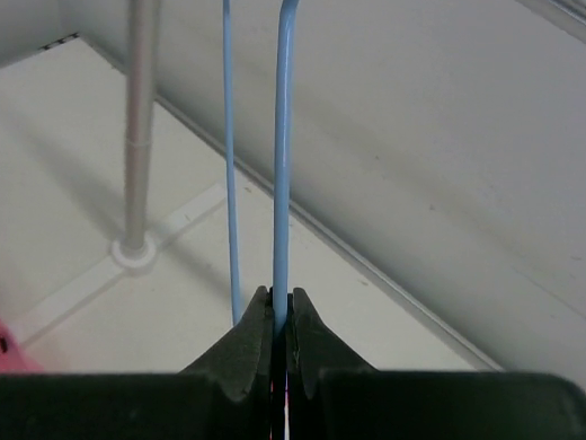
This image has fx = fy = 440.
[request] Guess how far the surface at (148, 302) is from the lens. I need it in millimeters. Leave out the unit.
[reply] 566
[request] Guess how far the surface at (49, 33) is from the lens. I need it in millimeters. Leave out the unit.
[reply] 841
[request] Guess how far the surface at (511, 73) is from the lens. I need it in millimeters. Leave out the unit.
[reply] 461
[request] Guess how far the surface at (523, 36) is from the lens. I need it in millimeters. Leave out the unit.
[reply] 434
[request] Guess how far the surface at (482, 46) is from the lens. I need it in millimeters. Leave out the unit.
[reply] 461
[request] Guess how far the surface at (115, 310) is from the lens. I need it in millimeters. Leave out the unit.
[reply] 549
